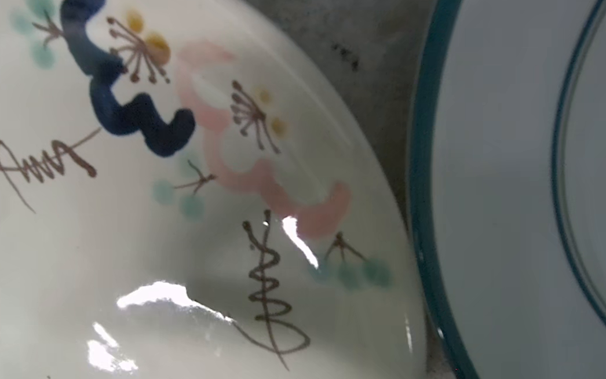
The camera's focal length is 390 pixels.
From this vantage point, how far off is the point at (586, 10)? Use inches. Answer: The depth is 4 inches.
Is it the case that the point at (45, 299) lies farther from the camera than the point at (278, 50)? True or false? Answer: true
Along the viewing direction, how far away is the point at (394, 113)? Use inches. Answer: 4 inches, roughly.
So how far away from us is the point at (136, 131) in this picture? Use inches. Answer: About 4 inches.
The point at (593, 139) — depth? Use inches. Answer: Depth: 4 inches.
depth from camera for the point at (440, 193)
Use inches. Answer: 4 inches from the camera.
